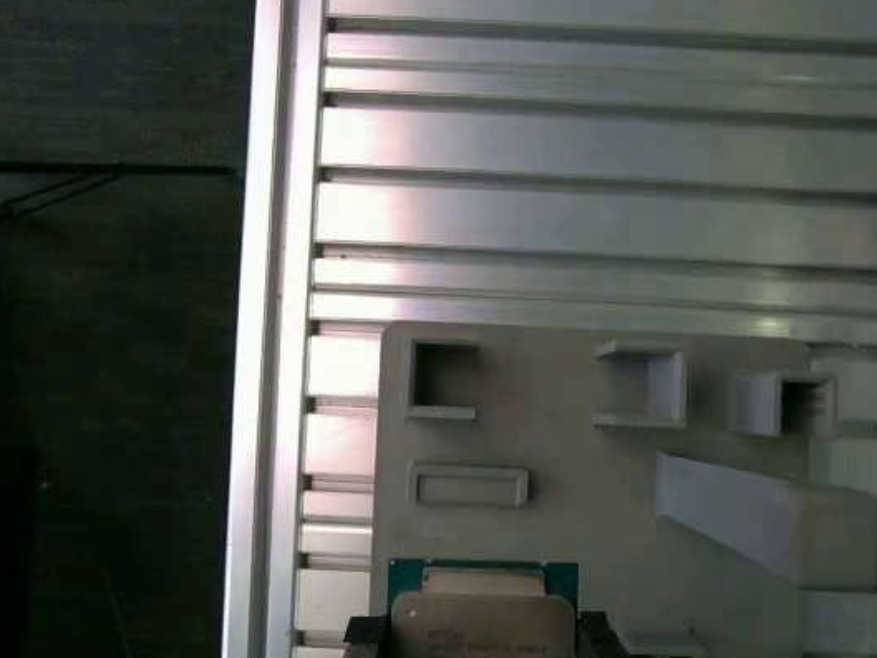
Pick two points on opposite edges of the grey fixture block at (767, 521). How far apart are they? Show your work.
Real size: about 2.8 cm
Edges: (760, 562), (776, 477)
Size in the image = sqrt((776 - 760)^2 + (562 - 477)^2) = 86 px
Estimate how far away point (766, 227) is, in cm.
34.0
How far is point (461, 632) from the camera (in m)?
0.151
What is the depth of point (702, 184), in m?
0.341
